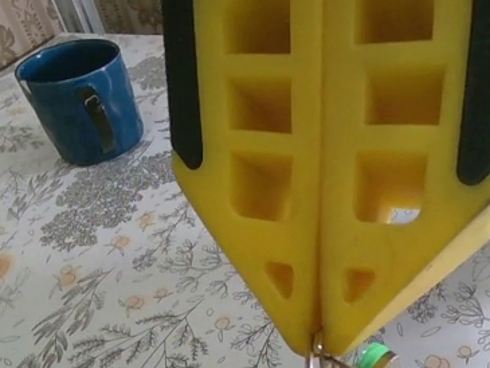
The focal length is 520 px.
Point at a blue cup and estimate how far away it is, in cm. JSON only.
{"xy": [75, 82], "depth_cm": 42.2}
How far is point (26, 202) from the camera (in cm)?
45.3
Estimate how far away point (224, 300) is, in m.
0.349
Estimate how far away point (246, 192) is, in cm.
8.8
